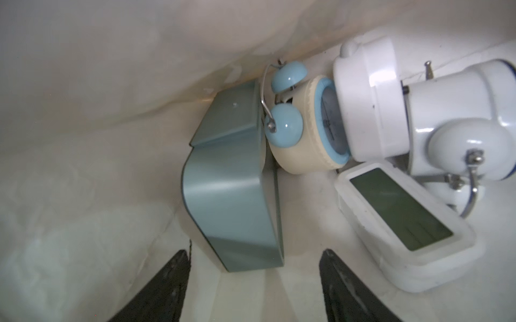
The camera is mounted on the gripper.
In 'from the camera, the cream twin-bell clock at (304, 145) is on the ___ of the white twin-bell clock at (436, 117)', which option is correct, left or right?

Left

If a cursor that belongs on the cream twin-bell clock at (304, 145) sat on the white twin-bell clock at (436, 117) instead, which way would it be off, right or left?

Right

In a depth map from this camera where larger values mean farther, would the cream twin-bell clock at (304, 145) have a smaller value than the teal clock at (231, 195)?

No

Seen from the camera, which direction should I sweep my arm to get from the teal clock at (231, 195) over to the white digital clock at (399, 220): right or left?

Right

